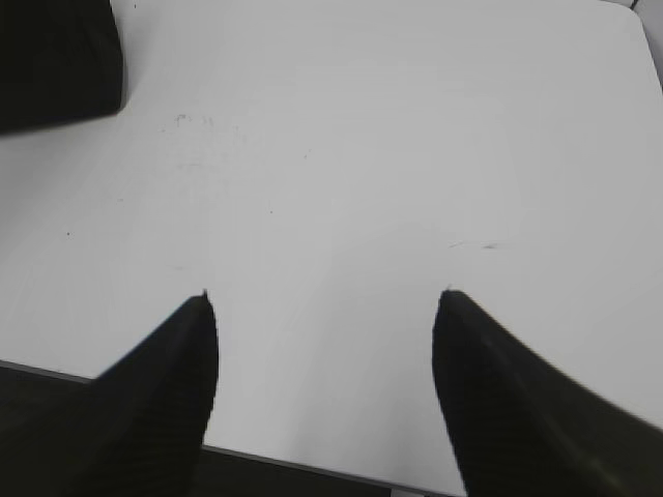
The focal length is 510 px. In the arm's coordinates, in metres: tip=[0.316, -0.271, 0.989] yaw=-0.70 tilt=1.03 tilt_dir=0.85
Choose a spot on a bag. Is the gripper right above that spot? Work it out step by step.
Bag: pixel (57, 62)
Where the gripper would land: (308, 485)
Offset right in the image: about -0.203 m
Offset up in the image: about 0.296 m
Image right, in the arm's axes = (cos(yaw), sin(yaw)) = (cos(-0.70), sin(-0.70)) = (0.765, -0.644)
Image up, in the arm's axes = (-sin(yaw), cos(yaw)) = (0.644, 0.765)
Move = offset right * image right + offset up * image up = -0.203 * (0.765, -0.644) + 0.296 * (0.644, 0.765) = (0.035, 0.357) m
New position = tip + move = (0.316, -0.271) + (0.035, 0.357) = (0.351, 0.086) m
Length of the move = sqrt(0.035^2 + 0.357^2) = 0.359 m
Lined up (within 0.02 m)? 0.359 >= 0.02, so no
